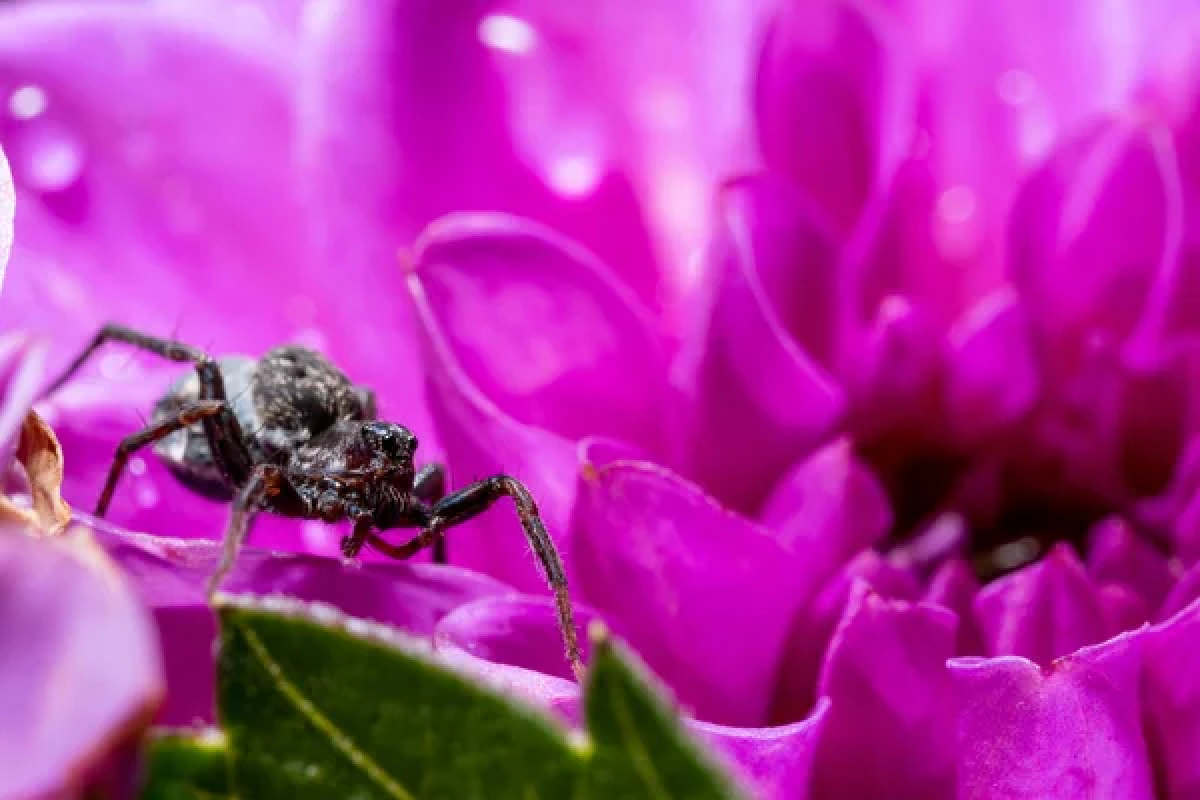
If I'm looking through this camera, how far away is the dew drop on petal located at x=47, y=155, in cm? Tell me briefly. 7.2 centimeters.
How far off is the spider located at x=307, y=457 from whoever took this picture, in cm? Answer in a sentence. I'd estimate 6.3 centimeters.
